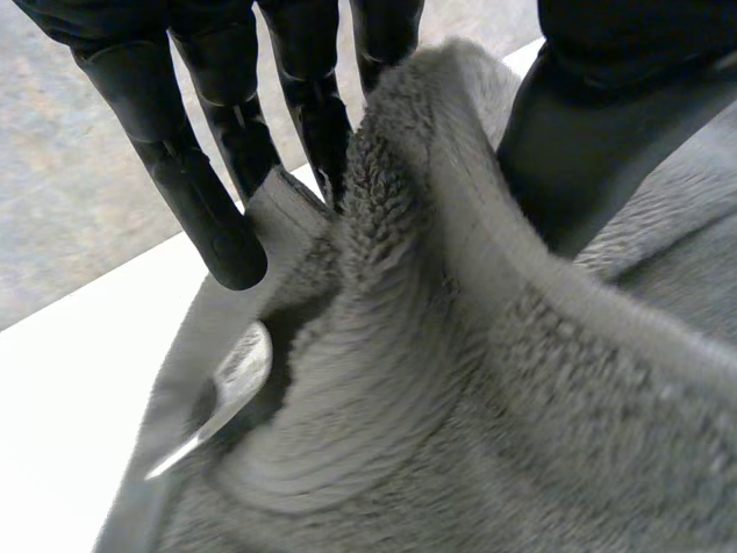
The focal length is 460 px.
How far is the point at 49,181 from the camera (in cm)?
51.0

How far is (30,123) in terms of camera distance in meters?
0.489

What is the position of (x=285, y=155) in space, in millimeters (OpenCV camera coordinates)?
(-115, -168, 632)

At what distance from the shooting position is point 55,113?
1.628ft

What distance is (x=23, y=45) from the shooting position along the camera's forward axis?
0.469 meters

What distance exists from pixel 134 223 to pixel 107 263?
0.059m

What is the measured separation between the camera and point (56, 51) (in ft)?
1.581

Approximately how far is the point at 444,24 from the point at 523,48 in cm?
16.4

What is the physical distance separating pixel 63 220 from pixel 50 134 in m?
0.096

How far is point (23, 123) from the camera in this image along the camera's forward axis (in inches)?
19.11

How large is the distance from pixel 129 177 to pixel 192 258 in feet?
0.412

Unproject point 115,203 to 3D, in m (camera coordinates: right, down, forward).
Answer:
(-0.305, -0.088, 0.548)

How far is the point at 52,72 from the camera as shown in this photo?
1.592 ft

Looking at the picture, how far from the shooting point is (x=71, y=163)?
20.28 inches

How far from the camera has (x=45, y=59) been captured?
0.480 meters

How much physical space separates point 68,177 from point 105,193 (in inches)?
1.58

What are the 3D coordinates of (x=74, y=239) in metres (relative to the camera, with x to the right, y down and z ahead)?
(-0.348, -0.043, 0.538)
